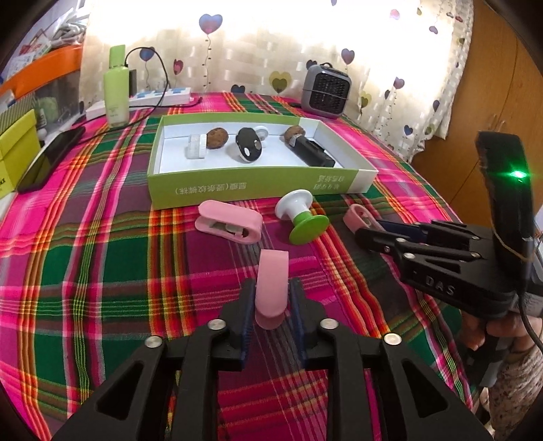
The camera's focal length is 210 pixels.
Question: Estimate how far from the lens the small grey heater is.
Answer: Roughly 0.396 metres.

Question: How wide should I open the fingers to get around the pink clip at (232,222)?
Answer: Roughly 0.025 metres.

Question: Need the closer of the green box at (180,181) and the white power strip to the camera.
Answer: The green box.

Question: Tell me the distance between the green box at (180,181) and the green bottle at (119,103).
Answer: Roughly 0.271 metres.

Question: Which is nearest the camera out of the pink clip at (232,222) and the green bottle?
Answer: The pink clip.

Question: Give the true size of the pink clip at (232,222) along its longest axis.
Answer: Roughly 0.043 metres.

